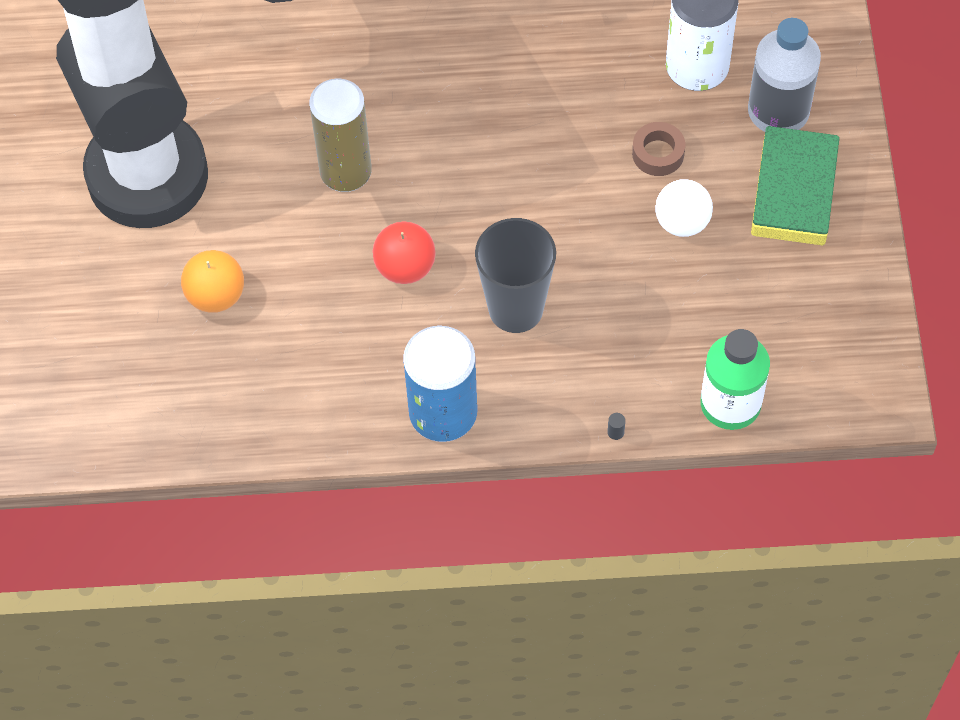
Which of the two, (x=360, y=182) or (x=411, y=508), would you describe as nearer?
(x=360, y=182)

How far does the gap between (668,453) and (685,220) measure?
236mm

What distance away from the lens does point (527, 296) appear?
7.244ft

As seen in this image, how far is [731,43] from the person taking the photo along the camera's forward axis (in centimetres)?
236.7

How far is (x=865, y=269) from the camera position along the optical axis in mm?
2316

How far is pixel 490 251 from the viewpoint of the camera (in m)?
2.243

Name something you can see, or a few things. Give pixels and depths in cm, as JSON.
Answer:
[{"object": "can", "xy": [341, 134], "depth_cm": 226.6}, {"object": "ball", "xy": [684, 208], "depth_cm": 229.0}]

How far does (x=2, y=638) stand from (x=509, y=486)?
0.997 metres

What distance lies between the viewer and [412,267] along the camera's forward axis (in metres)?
2.276

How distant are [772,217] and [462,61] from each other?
0.373 meters

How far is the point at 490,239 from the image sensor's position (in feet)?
7.309

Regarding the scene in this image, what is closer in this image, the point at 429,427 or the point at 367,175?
the point at 429,427

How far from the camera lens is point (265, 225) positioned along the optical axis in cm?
235.1

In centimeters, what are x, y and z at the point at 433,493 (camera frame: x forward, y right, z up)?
(293.8, -5.8, -16.8)

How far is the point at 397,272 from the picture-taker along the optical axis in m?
2.278

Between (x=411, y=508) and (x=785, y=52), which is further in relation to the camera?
(x=411, y=508)

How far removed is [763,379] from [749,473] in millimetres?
789

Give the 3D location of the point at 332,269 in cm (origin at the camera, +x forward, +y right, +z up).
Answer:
(232.7, -14.7, 9.0)
